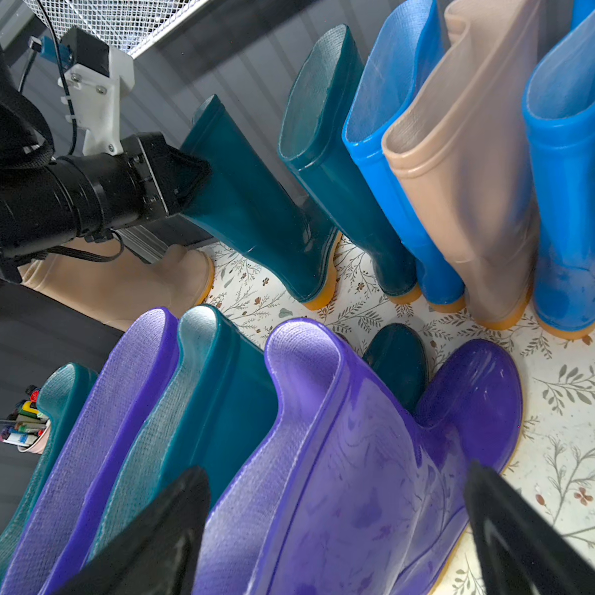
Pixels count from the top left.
am i left of the purple boot located at <369, 414>
Answer:
yes
Along the approach axis only, how far from the fingertips to the purple boot located at <369, 414>? No need to be exact.
Answer:
59 mm
